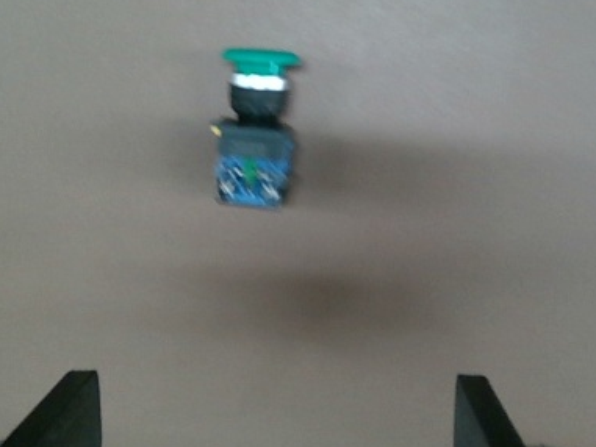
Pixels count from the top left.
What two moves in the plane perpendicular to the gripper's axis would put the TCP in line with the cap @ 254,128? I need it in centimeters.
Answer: 2.2 to the left, 6.4 up
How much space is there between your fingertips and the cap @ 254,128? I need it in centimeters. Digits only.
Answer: 15.7
